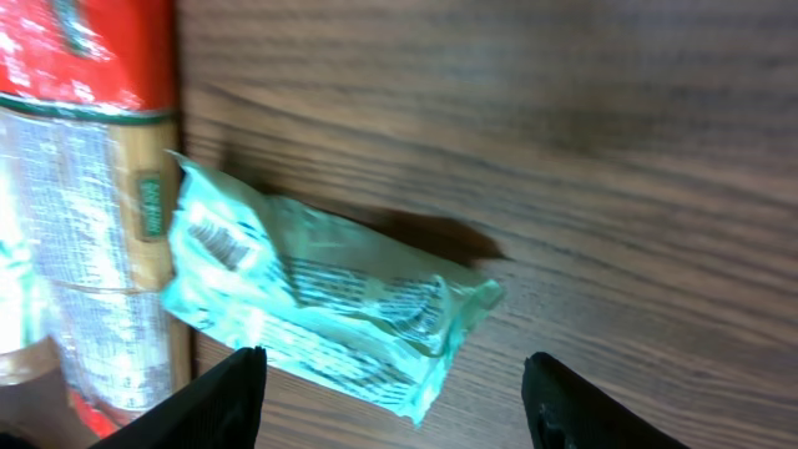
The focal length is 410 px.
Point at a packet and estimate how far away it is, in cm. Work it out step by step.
Location: (297, 284)
Endpoints: (169, 235), (456, 352)
Span in pixels = √((456 - 169)² + (352 - 235)²) = 310 px
True span ≈ 11.7 cm
Distance = focal length × true span / span in pixels = 410 × 11.7 / 310 = 15.5 cm
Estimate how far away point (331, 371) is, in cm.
15.4
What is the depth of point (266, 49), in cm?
14.1
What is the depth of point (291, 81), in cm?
14.4
